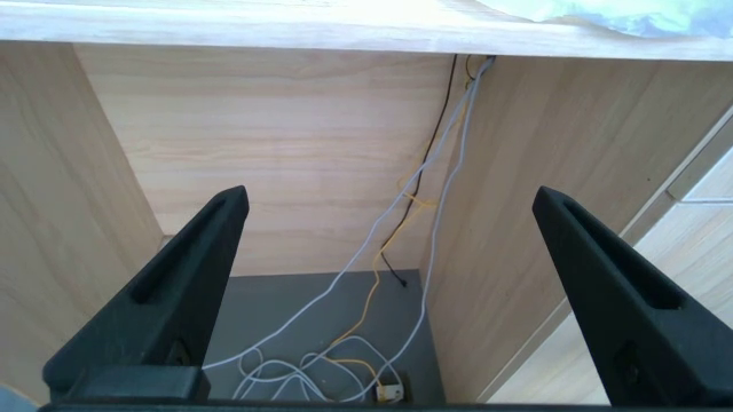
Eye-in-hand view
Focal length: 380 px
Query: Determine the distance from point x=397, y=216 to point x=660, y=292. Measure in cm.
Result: 91.1 centimeters
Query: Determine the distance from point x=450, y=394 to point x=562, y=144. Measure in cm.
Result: 69.4 centimeters
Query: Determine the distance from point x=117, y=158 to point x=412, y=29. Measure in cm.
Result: 75.0 centimeters
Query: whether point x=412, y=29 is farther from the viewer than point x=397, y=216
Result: nope
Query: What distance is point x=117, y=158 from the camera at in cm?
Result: 75.5 centimeters
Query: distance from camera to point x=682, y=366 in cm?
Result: 7.1 centimeters
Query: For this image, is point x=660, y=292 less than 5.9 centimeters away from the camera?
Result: nope
